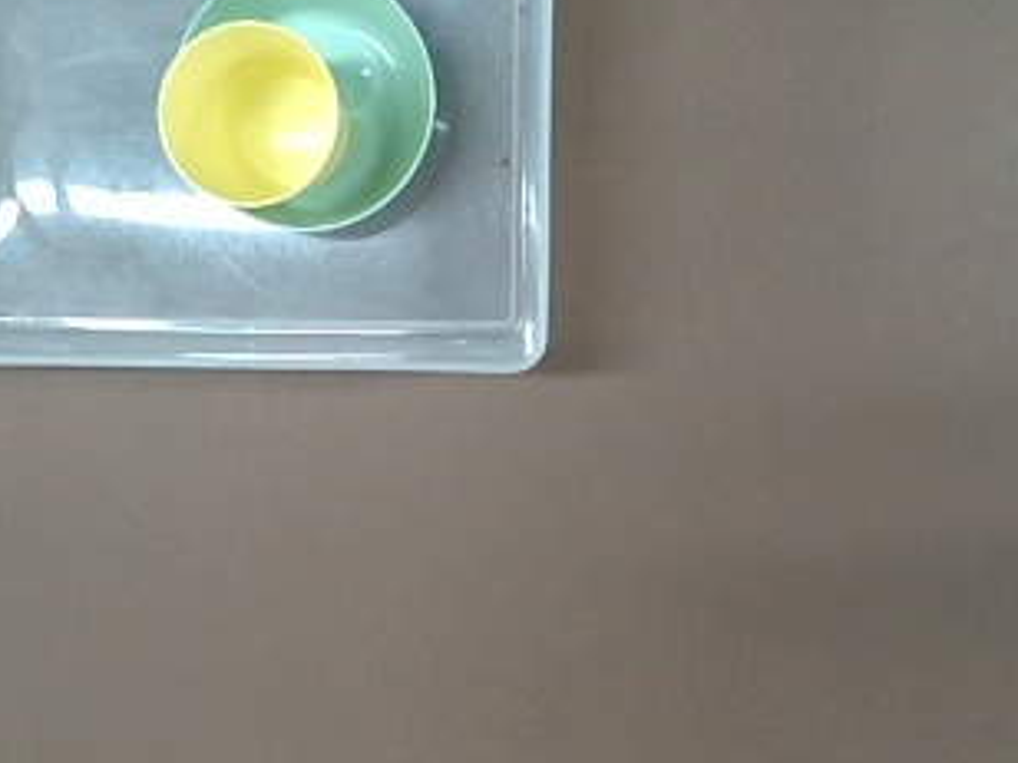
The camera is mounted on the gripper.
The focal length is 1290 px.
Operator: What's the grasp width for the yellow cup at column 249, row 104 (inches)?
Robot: roughly 3.0 inches
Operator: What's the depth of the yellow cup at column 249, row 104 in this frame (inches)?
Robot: It's about 21.6 inches away.
